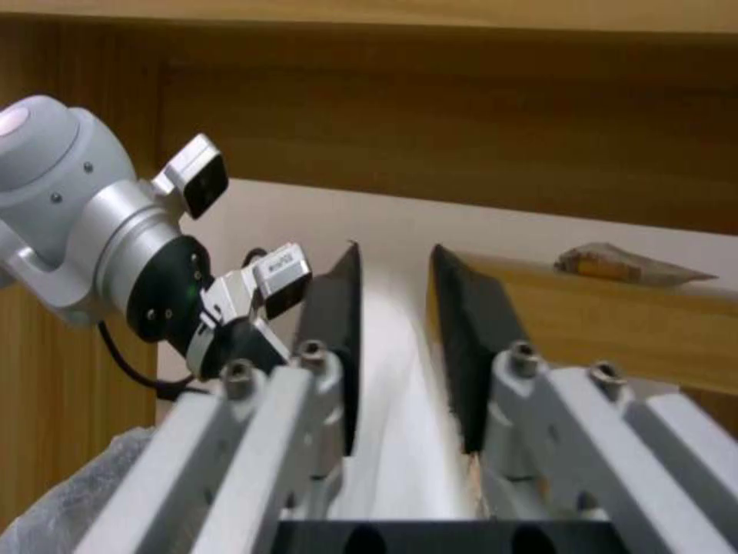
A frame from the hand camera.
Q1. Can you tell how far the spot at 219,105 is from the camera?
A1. Roughly 79.1 cm

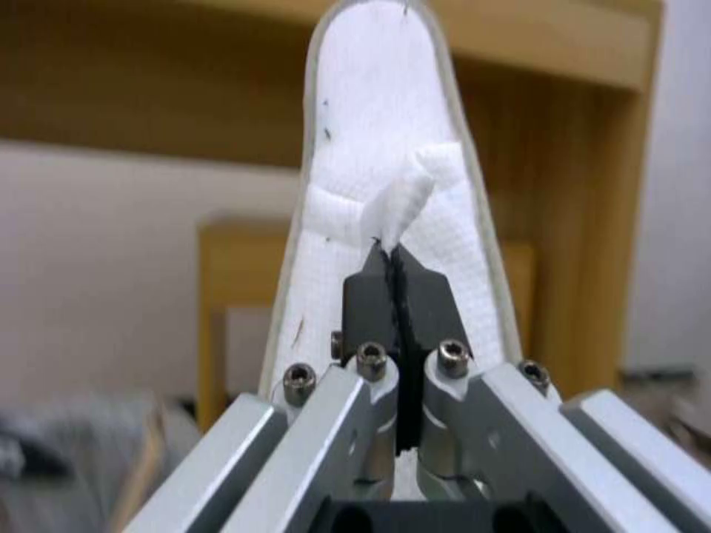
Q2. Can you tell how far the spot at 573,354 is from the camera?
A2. Roughly 66.1 cm

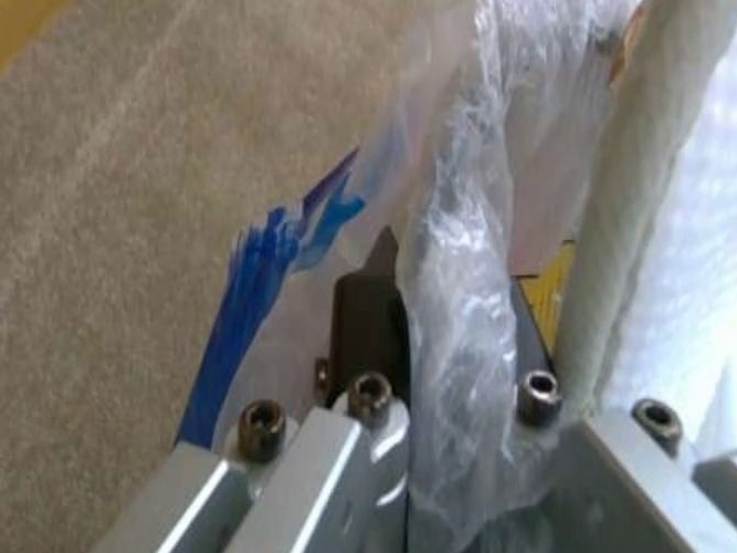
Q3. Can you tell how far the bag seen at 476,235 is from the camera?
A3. Roughly 11.1 cm

